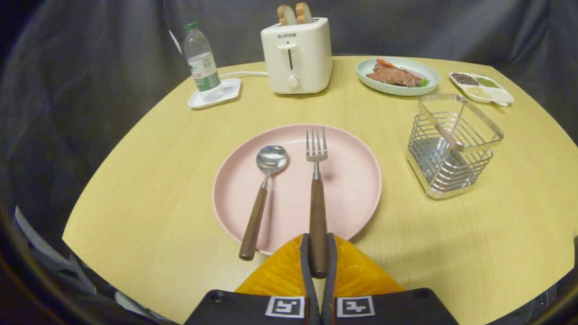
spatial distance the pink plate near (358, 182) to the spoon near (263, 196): 4 inches
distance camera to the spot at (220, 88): 20 inches
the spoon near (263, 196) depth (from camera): 10 inches
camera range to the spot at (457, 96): 8 inches
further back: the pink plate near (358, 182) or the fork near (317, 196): the pink plate
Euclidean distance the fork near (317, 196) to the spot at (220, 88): 18 inches
